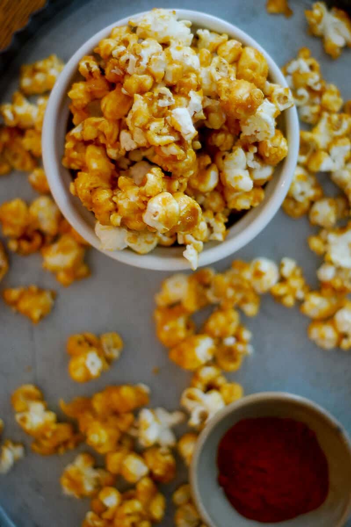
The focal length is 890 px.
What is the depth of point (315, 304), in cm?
44.5
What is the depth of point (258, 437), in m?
0.44
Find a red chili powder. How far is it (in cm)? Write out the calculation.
Location: (272, 469)
Endpoints: (219, 443), (327, 494)
Span in the image = √((327 - 219)² + (494 - 443)²) = 119 px
Real span ≈ 5.8 cm
Depth = focal length × real span / span in the image = 890 × 5.8 / 119 = 43.4 cm
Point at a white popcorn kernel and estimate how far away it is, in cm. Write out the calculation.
Location: (111, 237)
Endpoints: (95, 227), (126, 246)
Span in the image = √((126 - 95)² + (246 - 227)²) = 36 px
Real span ≈ 1.5 cm
Depth = focal length × real span / span in the image = 890 × 1.5 / 36 = 37.1 cm
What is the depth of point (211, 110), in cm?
36.5
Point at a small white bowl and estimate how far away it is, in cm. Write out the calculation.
Location: (162, 253)
Endpoints: (42, 135), (287, 188)
Span in the image = √((287 - 42)² + (188 - 135)²) = 251 px
Real span ≈ 11.0 cm
Depth = focal length × real span / span in the image = 890 × 11.0 / 251 = 39.0 cm
